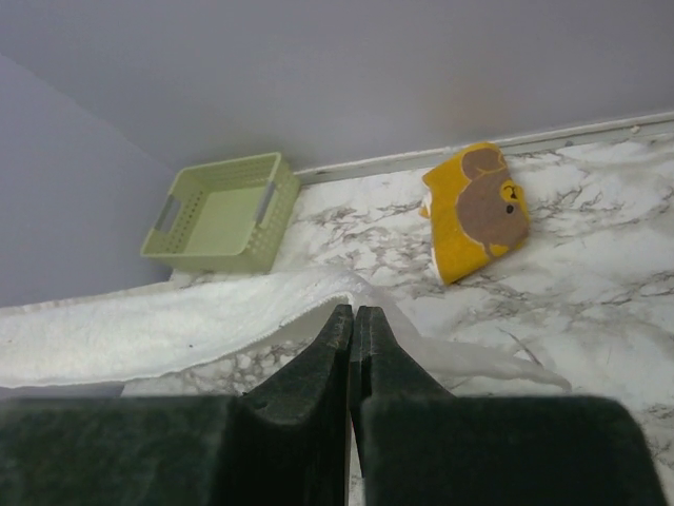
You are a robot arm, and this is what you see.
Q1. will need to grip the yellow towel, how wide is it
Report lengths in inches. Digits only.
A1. 4.9

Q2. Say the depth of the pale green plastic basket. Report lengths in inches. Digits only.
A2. 36.7

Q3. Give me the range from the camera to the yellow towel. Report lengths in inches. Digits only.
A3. 23.9

